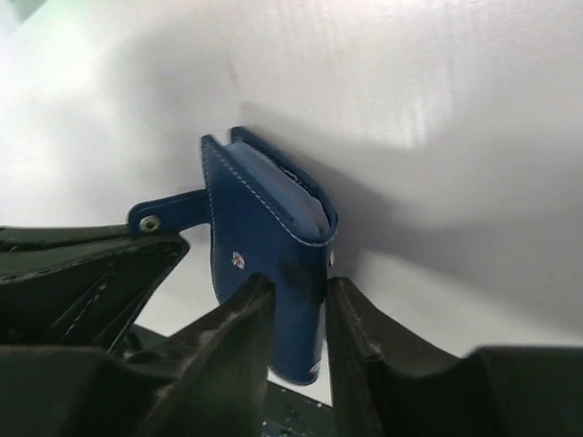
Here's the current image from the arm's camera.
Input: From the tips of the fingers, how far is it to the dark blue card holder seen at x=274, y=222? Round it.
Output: 3 cm.
